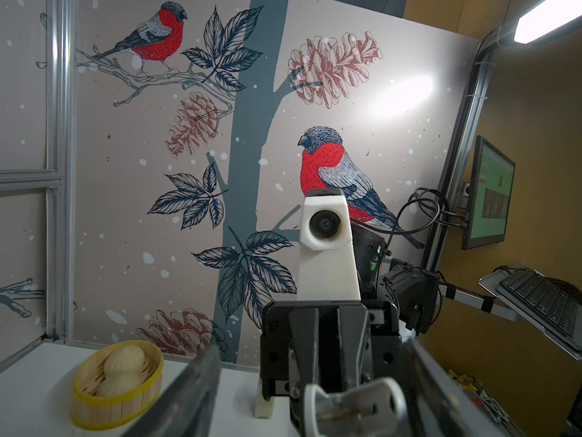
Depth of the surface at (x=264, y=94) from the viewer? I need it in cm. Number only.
63.0
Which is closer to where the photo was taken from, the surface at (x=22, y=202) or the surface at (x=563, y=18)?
surface at (x=563, y=18)
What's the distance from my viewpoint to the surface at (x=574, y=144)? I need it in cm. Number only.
67.8
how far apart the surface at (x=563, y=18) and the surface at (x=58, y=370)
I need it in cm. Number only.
124.0
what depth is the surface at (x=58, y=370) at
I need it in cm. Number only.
62.4
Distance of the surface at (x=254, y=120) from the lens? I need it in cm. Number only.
64.4
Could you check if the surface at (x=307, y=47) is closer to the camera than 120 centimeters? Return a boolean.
True
